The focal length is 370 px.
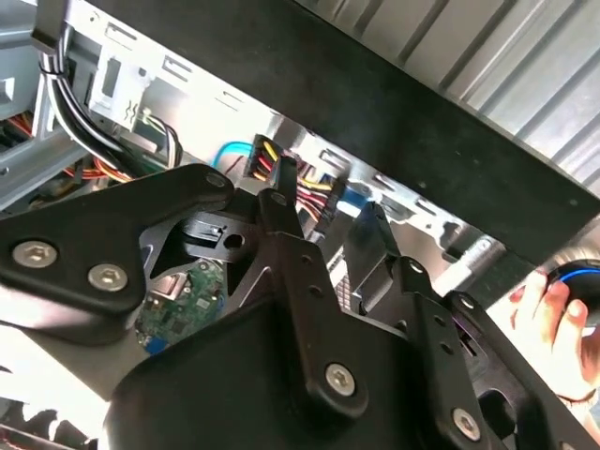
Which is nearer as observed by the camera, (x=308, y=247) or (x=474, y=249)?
(x=308, y=247)

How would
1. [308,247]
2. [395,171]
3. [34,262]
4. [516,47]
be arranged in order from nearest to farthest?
[34,262]
[308,247]
[395,171]
[516,47]

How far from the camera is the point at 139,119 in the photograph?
0.28 meters

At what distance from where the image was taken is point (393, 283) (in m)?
0.12

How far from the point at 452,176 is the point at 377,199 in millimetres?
36

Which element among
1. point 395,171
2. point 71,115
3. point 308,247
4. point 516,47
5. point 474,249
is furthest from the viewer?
point 516,47

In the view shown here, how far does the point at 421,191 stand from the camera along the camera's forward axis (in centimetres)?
14.9

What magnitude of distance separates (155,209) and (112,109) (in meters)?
0.21

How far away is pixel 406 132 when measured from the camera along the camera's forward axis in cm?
13.7

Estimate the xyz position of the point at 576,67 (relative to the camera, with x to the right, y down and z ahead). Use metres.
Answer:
(0.206, -0.115, 0.272)

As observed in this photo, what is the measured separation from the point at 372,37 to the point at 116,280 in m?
0.27

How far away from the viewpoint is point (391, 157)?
0.467 ft

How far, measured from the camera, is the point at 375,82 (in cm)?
12.9

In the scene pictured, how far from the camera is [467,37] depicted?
0.878 feet

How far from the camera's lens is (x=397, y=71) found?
126 millimetres

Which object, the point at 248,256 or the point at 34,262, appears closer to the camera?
the point at 34,262

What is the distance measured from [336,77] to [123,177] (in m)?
0.17

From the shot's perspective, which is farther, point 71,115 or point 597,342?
point 597,342

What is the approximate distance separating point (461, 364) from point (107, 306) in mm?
75

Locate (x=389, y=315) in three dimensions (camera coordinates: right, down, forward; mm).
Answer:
(27, 27, 110)

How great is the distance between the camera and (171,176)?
0.335 ft

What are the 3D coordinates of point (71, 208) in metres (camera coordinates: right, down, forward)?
(-0.048, -0.003, 0.078)

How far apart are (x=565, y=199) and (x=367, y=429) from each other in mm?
131
